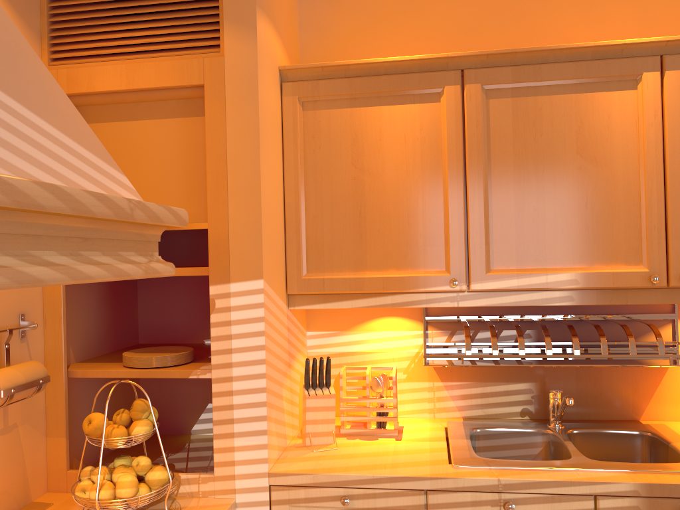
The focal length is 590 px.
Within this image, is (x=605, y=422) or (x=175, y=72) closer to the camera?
(x=175, y=72)

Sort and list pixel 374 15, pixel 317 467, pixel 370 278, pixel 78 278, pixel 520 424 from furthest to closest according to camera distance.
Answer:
1. pixel 374 15
2. pixel 520 424
3. pixel 370 278
4. pixel 317 467
5. pixel 78 278

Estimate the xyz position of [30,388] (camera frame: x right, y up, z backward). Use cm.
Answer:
(-82, -35, -155)

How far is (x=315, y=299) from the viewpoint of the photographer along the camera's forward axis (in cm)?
199

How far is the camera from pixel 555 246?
6.09 ft

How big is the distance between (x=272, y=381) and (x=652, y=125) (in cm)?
140

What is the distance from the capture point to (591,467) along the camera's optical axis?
1.65 m

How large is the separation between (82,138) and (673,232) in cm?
166

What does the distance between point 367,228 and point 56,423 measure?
114 cm

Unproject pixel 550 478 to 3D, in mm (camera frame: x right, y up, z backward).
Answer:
(573, -608, -1601)

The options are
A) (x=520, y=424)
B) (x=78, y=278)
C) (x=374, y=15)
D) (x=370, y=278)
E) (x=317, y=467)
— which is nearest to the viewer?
(x=78, y=278)

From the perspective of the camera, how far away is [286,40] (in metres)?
2.09

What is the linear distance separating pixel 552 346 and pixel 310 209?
103 cm

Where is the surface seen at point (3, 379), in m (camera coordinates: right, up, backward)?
(-0.84, -0.31, -1.48)

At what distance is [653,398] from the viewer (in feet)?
6.93

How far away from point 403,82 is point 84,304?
1314 millimetres

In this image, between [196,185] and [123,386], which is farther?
[123,386]

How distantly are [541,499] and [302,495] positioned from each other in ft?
2.17

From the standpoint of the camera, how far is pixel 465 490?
63.9 inches

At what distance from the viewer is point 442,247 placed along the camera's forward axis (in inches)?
75.1

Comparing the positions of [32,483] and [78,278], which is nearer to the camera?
[78,278]

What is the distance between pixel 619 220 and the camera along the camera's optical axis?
1829 mm

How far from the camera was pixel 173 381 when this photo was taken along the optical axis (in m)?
2.38
